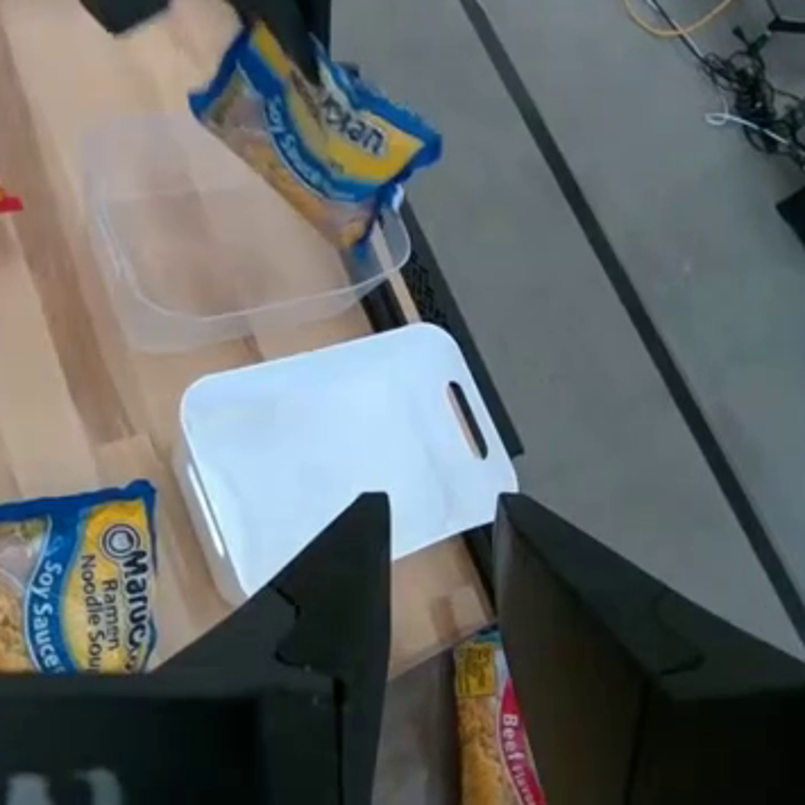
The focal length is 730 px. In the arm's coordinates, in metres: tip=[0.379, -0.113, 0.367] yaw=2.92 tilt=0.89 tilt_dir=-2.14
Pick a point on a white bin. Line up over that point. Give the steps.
White bin: pixel (325, 452)
Where the gripper would land: (141, 700)
Gap right in the image ≈ 0.100 m
Gap up in the image ≈ 0.164 m
Image right, in the arm's axes = (cos(yaw), sin(yaw)) = (cos(2.92), sin(2.92)) = (-0.976, 0.220)
Image up, in the arm's axes = (-sin(yaw), cos(yaw)) = (-0.220, -0.976)
Move = gap right · image right + gap up · image up = 0.100 · (-0.976, 0.220) + 0.164 · (-0.220, -0.976) = (-0.134, -0.138) m
New position = tip + move = (0.379, -0.113) + (-0.134, -0.138) = (0.245, -0.251) m
Length of the move = √((-0.134)² + (-0.138)²) = 0.192 m
Lined up before the move (within 0.02 m)? 0.192 ≥ 0.02, so no
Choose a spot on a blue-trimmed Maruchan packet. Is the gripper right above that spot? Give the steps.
Blue-trimmed Maruchan packet: pixel (316, 125)
Where the gripper would land: (141, 700)
Gap right in the image ≈ 0.034 m
Gap up in the image ≈ 0.290 m
Image right, in the arm's axes = (cos(yaw), sin(yaw)) = (cos(2.92), sin(2.92)) = (-0.976, 0.220)
Image up, in the arm's axes = (-sin(yaw), cos(yaw)) = (-0.220, -0.976)
Move = gap right · image right + gap up · image up = 0.034 · (-0.976, 0.220) + 0.290 · (-0.220, -0.976) = (-0.097, -0.276) m
New position = tip + move = (0.379, -0.113) + (-0.097, -0.276) = (0.282, -0.389) m
Length of the move = √((-0.097)² + (-0.276)²) = 0.293 m
Lined up (within 0.02 m)? 0.293 ≥ 0.02, so no
